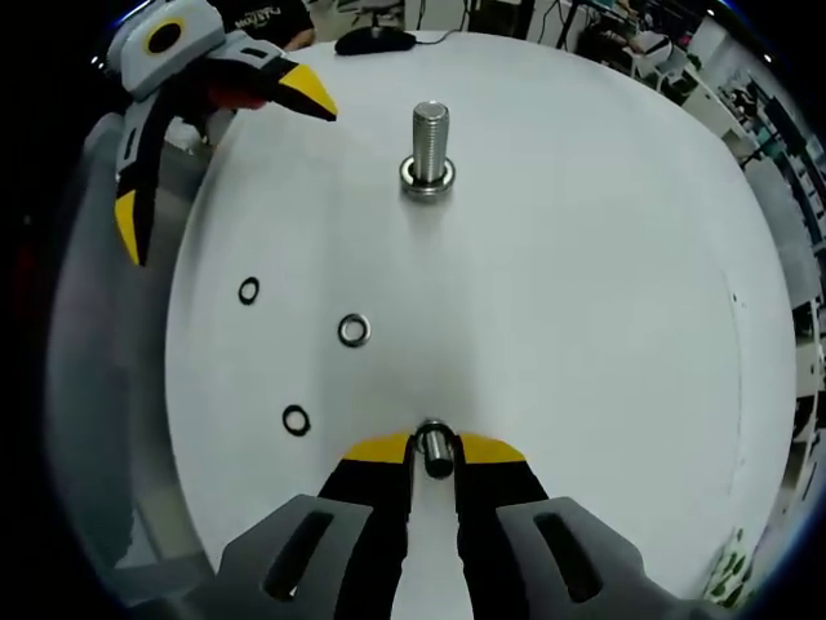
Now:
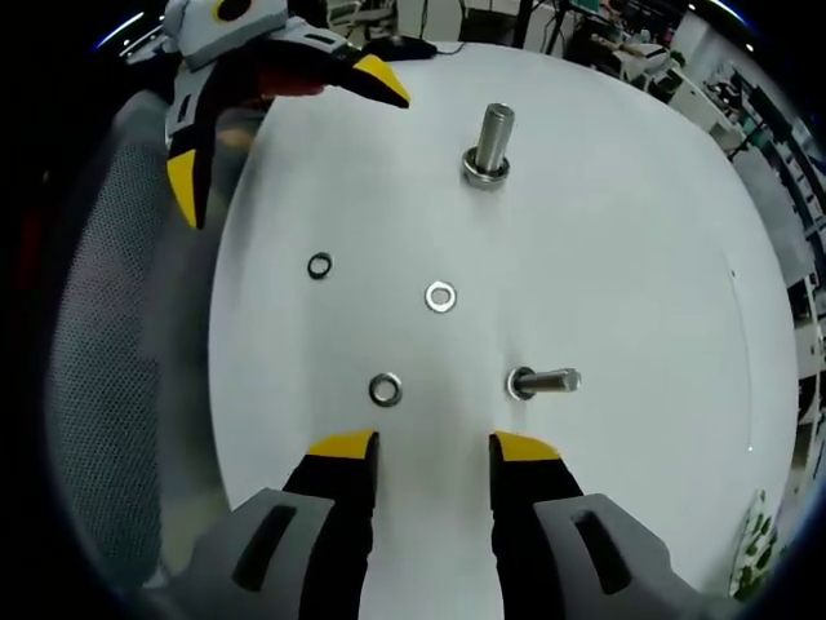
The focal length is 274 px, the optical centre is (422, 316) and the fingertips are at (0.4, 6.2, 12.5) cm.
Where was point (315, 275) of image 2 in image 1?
[244, 300]
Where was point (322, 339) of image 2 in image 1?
[247, 364]
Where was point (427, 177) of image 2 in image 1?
[367, 191]
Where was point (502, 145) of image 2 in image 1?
[441, 152]
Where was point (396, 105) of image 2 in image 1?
[325, 118]
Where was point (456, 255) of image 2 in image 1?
[384, 278]
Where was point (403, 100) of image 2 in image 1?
[329, 113]
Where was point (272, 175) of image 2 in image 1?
[229, 188]
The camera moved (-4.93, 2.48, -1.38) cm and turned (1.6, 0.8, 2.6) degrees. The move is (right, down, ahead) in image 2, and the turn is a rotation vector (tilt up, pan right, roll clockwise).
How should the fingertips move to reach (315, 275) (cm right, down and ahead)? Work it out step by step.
In image 1: (244, 300)
Lens distortion: too large to triangulate
Depth by eye: about 16.6 cm
Right of the camera: about -6.9 cm
Down from the camera: about -2.6 cm
From the fingertips = (right, down, depth) - fingertips = (-6.9, -2.6, 16.6) - (0.4, 6.2, 12.5) = (-7.3, -8.8, 4.1) cm
Between the fingers? no
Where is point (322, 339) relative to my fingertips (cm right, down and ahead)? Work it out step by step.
In image 1: (247, 364)
Lens distortion: too large to triangulate
Depth by eye: about 15.6 cm
Right of the camera: about -6.0 cm
Down from the camera: about 1.4 cm
From the fingertips = (right, down, depth) - fingertips = (-6.0, 1.4, 15.6) - (0.4, 6.2, 12.5) = (-6.4, -4.8, 3.1) cm
Between the fingers? no
